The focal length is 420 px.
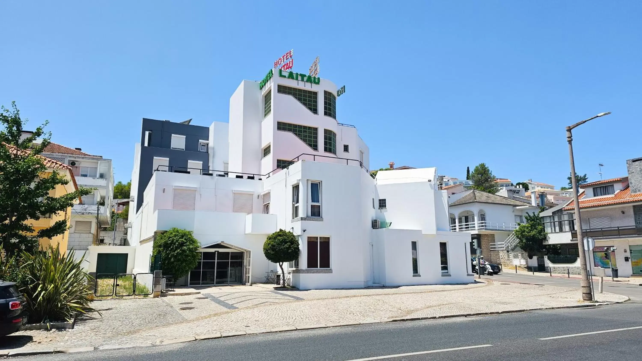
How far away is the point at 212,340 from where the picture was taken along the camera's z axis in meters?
9.80

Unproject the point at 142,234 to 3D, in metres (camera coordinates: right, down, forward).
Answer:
(-12.86, 3.91, 29.97)

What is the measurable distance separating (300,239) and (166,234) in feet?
23.4

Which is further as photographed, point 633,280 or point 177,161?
point 177,161

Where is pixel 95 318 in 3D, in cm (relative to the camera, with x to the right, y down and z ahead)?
(-686, 420, 1265)

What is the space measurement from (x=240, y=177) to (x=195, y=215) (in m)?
8.77

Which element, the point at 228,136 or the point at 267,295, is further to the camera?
the point at 228,136

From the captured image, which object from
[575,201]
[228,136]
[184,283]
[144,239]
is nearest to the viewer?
[575,201]

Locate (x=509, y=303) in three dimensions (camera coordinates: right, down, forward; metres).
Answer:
(7.47, 4.85, 16.44)

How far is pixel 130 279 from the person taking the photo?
2084 centimetres

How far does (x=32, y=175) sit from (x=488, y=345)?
50.1ft

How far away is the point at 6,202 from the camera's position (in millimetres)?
13812

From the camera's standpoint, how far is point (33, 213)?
14609mm

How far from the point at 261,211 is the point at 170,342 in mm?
19289

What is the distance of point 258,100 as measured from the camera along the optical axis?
3428cm

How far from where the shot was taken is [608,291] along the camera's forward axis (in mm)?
22484

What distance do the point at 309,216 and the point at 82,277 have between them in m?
11.8

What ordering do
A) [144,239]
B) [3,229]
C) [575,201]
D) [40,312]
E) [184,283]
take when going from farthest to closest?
1. [144,239]
2. [184,283]
3. [575,201]
4. [3,229]
5. [40,312]

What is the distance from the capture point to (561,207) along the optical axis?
137ft

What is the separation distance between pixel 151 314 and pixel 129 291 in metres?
6.20

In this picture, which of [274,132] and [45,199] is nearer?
[45,199]

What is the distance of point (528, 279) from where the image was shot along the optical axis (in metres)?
31.7

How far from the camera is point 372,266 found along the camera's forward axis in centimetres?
2477
